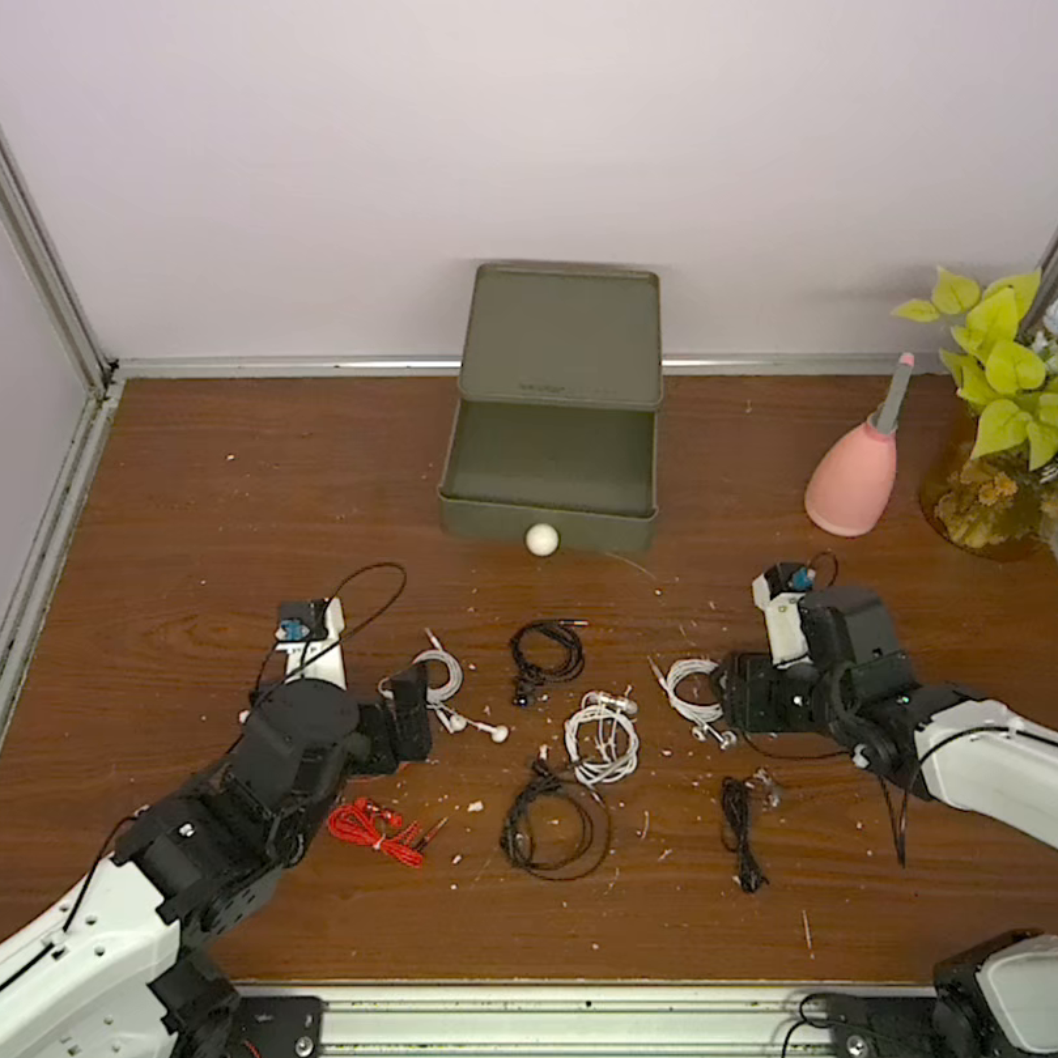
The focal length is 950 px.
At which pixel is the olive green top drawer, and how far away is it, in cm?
(552, 450), 94.7 cm
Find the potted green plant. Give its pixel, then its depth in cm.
(1053, 430), 85.0 cm
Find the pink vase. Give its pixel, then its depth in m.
(849, 487), 1.029 m
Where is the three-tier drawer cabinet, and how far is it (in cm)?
(557, 357), 95.5 cm
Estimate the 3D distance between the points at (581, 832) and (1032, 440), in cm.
53.1
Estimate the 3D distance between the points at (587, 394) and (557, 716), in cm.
31.7
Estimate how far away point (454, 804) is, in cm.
87.9
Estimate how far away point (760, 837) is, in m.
0.86
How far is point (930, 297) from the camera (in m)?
0.97
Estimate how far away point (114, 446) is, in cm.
117.8
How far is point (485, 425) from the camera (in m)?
0.98
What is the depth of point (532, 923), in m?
0.82
